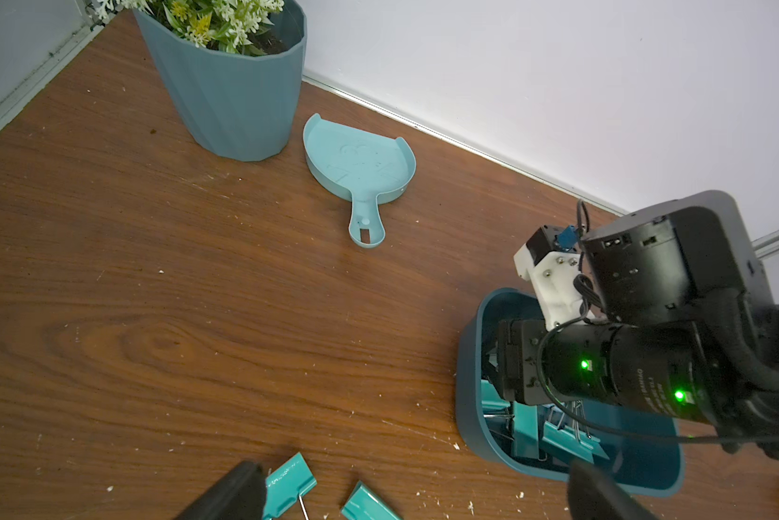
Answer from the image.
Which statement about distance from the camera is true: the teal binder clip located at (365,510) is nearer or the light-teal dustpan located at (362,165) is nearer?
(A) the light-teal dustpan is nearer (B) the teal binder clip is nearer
B
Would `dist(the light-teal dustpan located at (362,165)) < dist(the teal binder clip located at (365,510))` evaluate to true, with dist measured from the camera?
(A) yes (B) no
B
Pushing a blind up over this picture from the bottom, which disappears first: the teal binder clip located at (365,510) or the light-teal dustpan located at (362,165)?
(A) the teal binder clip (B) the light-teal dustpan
A
